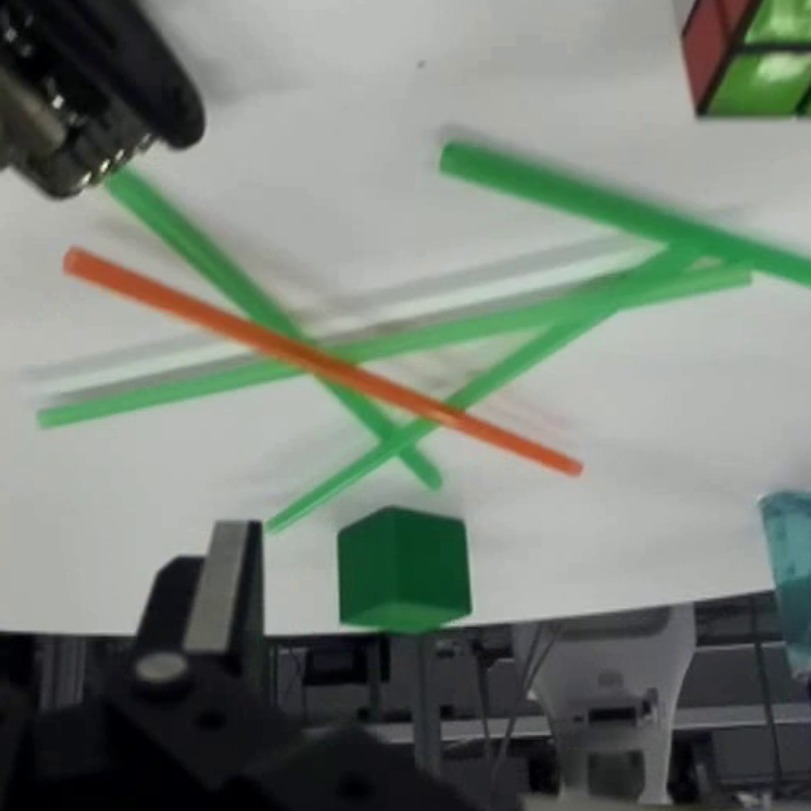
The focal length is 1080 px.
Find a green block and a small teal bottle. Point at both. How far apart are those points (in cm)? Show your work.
Green block: at (403, 567), depth: about 52.2 cm
Small teal bottle: at (808, 580), depth: about 51.3 cm
Difference across the image: about 19.1 cm
Depth difference = 52.2 - 51.3 = 0.9 cm
Distance = sqrt(difference across the image^2 + depth difference^2) = sqrt(19.1^2 + 0.9^2) = 19.1 cm
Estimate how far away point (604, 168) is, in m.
0.288
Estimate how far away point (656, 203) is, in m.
0.303
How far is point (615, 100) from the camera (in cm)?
26.4
